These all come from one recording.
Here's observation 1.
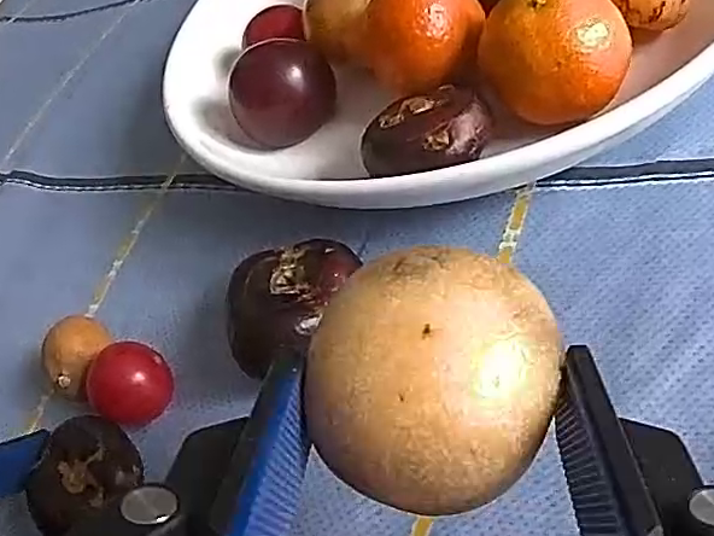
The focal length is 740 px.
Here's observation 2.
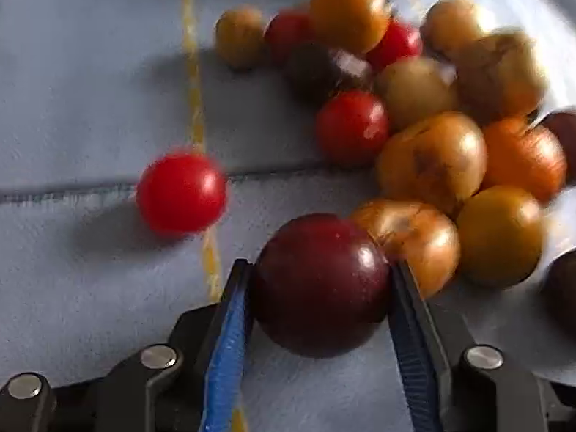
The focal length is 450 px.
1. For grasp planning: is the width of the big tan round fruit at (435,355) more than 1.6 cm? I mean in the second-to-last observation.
yes
